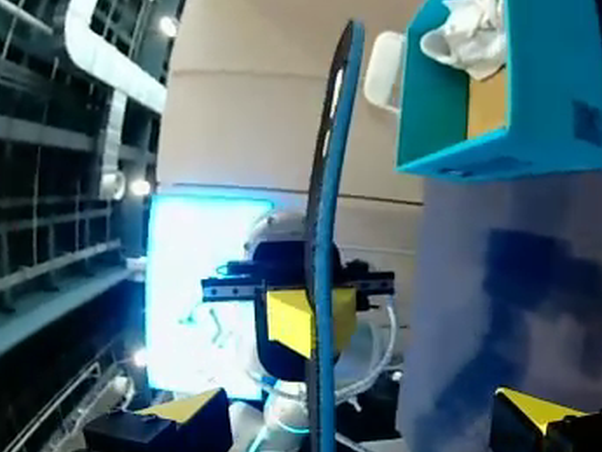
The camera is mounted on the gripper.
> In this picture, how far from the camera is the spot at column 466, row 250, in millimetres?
~615 mm
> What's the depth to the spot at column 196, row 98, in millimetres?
~1900 mm
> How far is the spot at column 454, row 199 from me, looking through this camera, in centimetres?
~68.8 cm
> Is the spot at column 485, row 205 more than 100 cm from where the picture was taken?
no
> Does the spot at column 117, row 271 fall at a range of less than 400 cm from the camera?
no
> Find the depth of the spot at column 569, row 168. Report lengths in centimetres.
~33.4 cm
